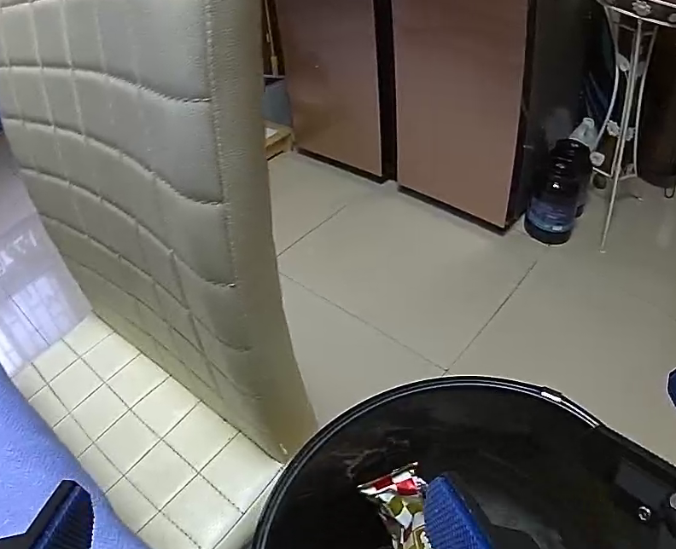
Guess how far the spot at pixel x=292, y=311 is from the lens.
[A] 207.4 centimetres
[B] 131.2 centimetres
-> B
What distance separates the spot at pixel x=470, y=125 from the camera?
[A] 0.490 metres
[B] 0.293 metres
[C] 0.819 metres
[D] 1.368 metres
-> D
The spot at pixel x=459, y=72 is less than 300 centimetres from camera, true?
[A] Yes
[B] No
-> A
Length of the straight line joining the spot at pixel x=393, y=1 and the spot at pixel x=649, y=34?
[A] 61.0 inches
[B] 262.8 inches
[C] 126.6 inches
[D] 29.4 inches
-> D
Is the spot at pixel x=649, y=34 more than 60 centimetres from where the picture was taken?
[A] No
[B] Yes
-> B
